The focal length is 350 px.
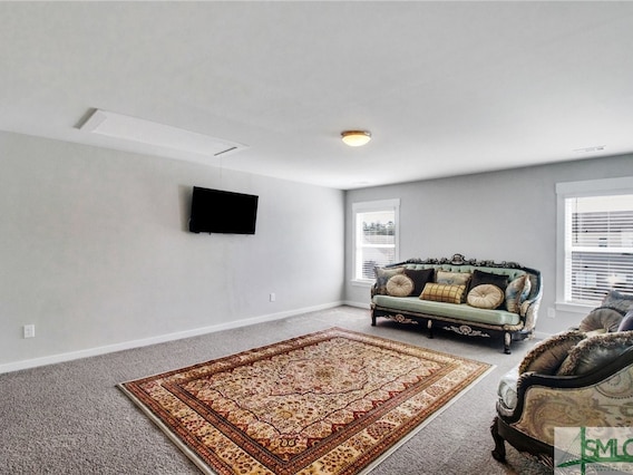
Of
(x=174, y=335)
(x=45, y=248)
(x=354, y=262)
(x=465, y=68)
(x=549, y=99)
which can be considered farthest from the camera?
(x=354, y=262)

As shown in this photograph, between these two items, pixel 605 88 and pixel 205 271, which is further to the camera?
pixel 205 271

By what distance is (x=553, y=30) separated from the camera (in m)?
1.77

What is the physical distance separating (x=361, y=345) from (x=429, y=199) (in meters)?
2.83

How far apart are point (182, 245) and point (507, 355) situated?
4.21 metres

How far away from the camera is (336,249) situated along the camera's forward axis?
274 inches

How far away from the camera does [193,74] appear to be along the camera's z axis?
2230 mm

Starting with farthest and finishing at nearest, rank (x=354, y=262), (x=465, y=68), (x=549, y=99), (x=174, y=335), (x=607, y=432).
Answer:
1. (x=354, y=262)
2. (x=174, y=335)
3. (x=549, y=99)
4. (x=465, y=68)
5. (x=607, y=432)

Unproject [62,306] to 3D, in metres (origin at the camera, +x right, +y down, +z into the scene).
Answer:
(-2.69, 0.73, 3.68)

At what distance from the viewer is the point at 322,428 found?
7.86 feet

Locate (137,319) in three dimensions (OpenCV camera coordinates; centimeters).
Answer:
(-217, 99, 422)

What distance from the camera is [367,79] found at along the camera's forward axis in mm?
2302

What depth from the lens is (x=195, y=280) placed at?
4.78 meters

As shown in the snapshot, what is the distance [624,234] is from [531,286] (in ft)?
3.78

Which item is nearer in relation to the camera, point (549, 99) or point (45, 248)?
point (549, 99)

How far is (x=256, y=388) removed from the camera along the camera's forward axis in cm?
303

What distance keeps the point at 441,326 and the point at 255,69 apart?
3.84 meters

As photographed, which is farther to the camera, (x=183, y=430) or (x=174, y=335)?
(x=174, y=335)

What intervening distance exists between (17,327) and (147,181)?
6.61ft

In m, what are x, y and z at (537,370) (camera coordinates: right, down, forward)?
(1.16, 0.70, 1.85)

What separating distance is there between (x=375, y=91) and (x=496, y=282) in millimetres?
3356

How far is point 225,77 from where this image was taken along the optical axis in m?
2.28

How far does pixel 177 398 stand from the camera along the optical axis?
2806 mm
